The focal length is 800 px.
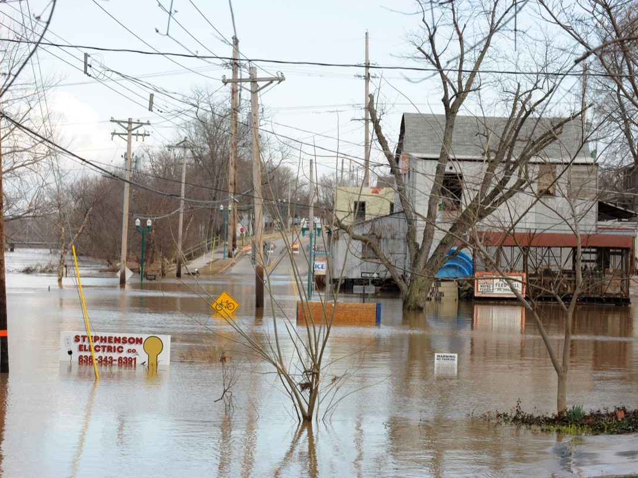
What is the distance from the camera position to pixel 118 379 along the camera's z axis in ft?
46.1

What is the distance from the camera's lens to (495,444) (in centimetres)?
971

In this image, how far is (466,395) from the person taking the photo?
1342 cm

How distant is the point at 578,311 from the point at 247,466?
29168 millimetres

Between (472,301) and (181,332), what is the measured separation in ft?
69.5

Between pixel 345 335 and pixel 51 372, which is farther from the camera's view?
pixel 345 335

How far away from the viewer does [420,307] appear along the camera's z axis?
33335 millimetres

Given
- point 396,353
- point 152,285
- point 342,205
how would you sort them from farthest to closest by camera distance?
1. point 342,205
2. point 152,285
3. point 396,353

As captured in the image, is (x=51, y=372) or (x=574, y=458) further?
(x=51, y=372)

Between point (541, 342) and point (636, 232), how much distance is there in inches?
1148

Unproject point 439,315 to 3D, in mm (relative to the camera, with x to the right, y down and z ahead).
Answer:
(4739, 3023, 31354)

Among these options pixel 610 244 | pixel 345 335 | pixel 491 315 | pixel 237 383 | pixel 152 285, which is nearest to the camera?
pixel 237 383

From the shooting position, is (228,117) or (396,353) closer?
(396,353)

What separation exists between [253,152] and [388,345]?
8968mm

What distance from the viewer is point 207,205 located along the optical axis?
71199 mm

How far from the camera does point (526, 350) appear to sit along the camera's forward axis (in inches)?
798

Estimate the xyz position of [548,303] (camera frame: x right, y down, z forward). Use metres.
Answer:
(11.14, 3.13, 38.84)

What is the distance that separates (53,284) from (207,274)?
15.2m

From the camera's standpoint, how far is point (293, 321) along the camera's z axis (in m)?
26.0

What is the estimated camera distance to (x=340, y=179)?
37.7 feet

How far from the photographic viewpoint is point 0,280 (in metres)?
13.9

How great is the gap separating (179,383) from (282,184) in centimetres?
5915

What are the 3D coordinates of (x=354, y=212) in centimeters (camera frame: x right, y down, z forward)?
(44, -32, 978)
